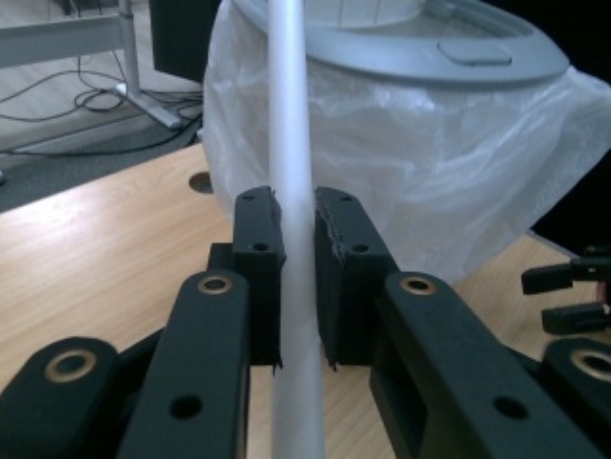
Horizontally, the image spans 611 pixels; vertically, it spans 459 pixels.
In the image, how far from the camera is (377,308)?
0.084 metres

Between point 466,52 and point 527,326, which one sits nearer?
point 466,52

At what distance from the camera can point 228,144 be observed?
10.74 inches

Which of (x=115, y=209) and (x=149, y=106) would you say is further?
(x=149, y=106)

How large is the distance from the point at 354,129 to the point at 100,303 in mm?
281

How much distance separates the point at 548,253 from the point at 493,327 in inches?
6.49

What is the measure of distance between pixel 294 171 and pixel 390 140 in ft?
0.337

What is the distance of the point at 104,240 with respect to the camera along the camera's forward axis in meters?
0.412

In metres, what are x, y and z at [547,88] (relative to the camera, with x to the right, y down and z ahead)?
(0.125, -0.073, 0.227)

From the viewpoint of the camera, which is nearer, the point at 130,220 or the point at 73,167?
the point at 130,220

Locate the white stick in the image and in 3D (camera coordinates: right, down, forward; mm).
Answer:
[289,192], at (-5, -10, 113)

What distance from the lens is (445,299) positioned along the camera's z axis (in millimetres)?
75

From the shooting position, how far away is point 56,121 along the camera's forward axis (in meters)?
1.695

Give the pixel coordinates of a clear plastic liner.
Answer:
(438, 161)

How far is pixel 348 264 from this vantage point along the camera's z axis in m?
0.083

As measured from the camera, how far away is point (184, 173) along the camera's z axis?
523 mm

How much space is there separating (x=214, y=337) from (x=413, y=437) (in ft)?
0.119

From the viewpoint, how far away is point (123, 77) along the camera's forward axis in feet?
6.944

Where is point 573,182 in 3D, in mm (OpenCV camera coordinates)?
(161, -28, 265)
